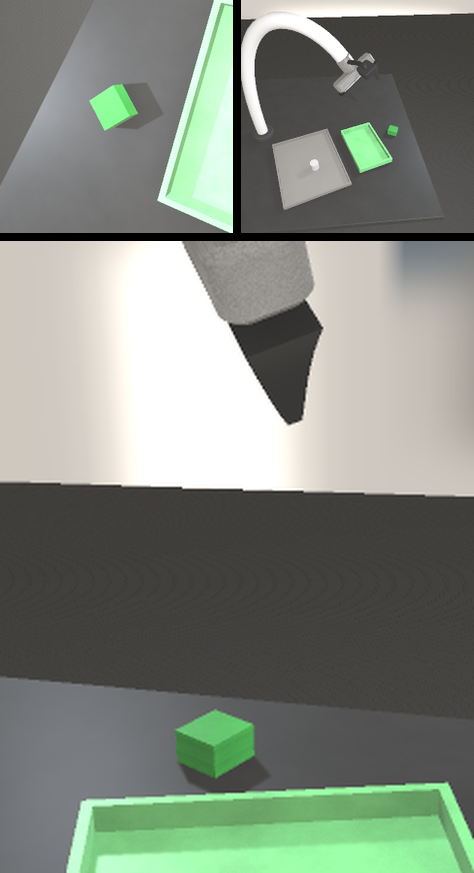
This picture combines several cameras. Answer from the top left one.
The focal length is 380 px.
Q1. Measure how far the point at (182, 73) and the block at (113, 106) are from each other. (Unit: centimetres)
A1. Looks like 8.3 centimetres.

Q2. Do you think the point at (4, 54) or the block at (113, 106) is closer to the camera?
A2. The block at (113, 106) is closer.

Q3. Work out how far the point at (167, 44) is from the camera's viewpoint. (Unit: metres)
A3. It's about 0.417 metres away.

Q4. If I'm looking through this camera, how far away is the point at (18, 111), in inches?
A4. 67.8 inches, roughly.

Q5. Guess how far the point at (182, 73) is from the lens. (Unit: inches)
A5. It's about 16.3 inches away.

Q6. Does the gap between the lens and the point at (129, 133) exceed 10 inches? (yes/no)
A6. yes

